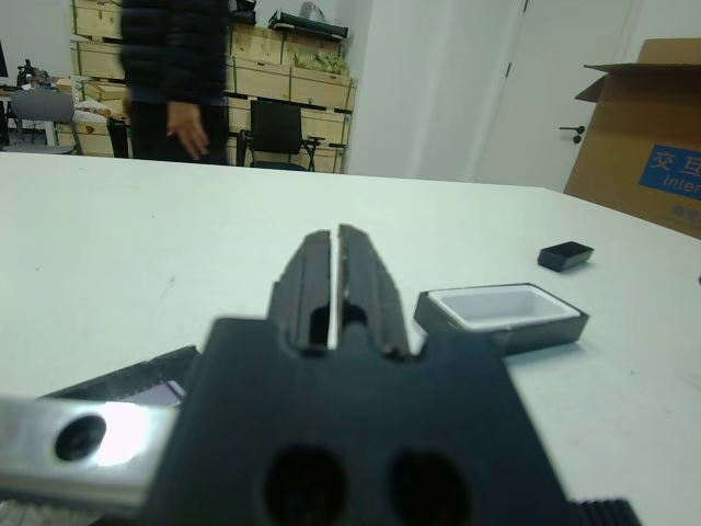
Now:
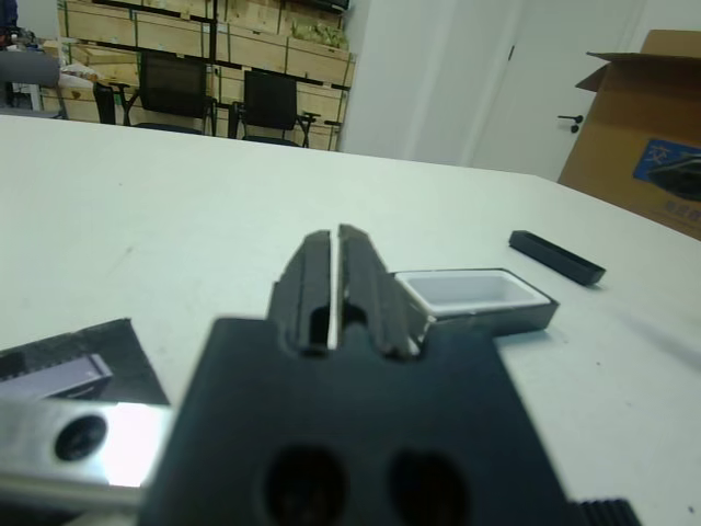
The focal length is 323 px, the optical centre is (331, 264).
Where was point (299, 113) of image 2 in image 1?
[304, 137]
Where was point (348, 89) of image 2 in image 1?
[351, 112]
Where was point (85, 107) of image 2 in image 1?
[99, 141]
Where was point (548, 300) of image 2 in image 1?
[578, 313]
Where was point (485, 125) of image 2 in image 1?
[487, 140]
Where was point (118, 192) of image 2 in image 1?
[152, 224]
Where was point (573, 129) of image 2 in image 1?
[575, 140]
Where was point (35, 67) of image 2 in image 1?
[50, 104]
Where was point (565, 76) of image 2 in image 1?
[563, 89]
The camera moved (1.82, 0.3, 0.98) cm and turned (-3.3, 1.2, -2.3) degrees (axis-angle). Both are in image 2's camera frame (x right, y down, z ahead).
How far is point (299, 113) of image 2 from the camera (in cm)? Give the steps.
Same point in image 1: (304, 137)
Lens distortion: small
With the camera's turn undone = (304, 137) rotated by (3.3, -1.2, 2.3) degrees = (302, 114)
Shift in x = 302 - 299 = 3 px, too small to triangulate
Depth ≈ 224.1 cm
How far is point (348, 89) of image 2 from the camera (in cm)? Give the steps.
Same point in image 1: (351, 112)
Lens distortion: small
With the camera's turn undone = (351, 112) rotated by (3.3, -1.2, 2.3) degrees = (351, 90)
Shift in x = 351 - 348 = 3 px, too small to triangulate
Depth ≈ 224.3 cm
